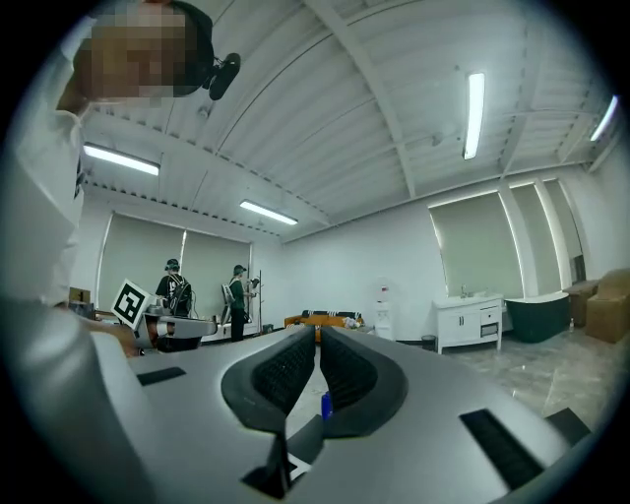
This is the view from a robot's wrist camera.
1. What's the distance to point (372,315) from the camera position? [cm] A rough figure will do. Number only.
280
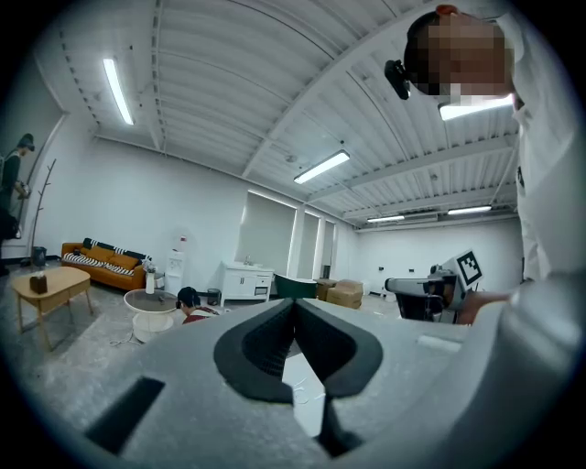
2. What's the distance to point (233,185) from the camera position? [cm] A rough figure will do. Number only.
301
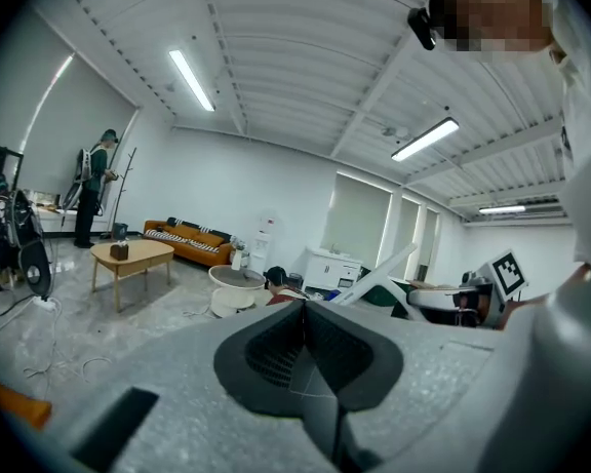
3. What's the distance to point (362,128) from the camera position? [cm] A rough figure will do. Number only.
203
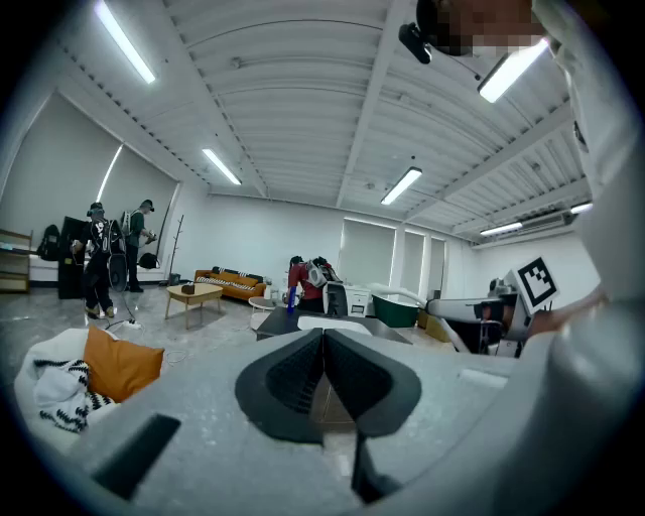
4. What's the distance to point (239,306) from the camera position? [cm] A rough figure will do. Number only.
292
